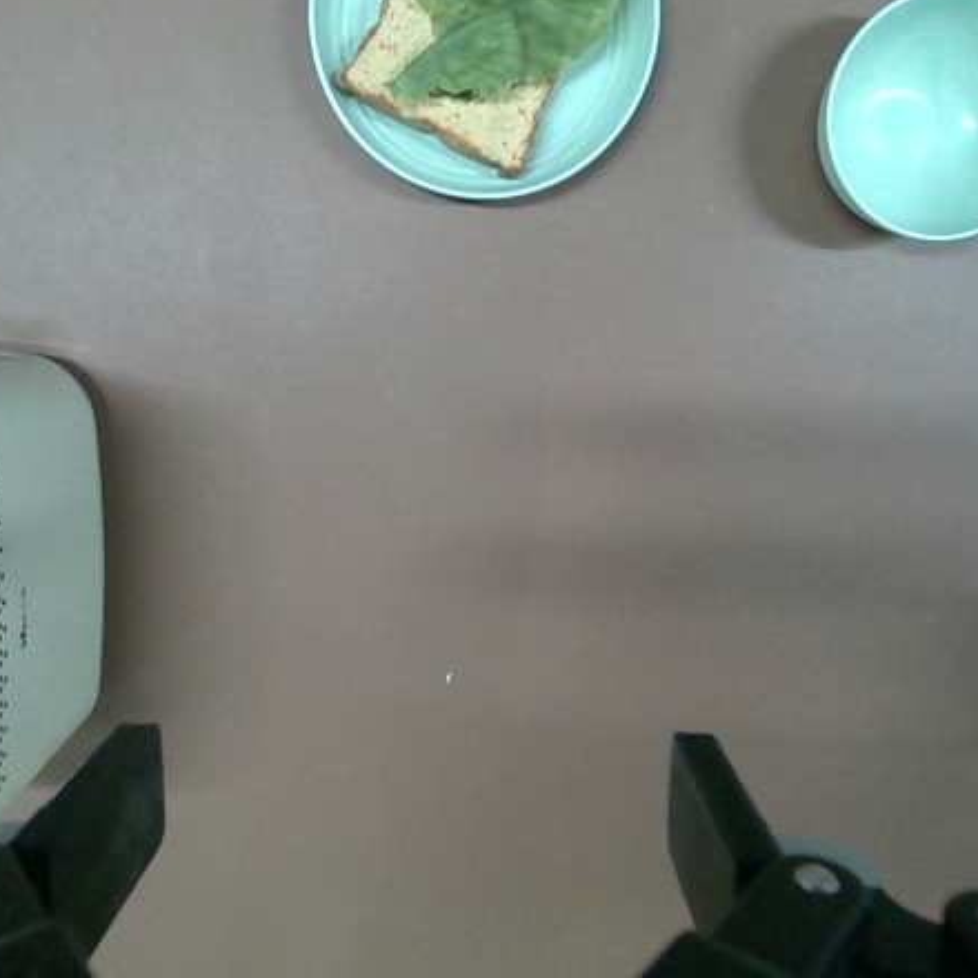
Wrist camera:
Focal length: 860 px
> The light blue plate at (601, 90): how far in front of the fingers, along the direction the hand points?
~358 millimeters
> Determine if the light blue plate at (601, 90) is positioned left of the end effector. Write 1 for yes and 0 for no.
0
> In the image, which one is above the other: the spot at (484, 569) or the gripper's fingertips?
the spot at (484, 569)
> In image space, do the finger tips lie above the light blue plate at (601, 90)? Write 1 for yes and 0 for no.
0
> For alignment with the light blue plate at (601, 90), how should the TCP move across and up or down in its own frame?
right 85 millimeters, up 244 millimeters
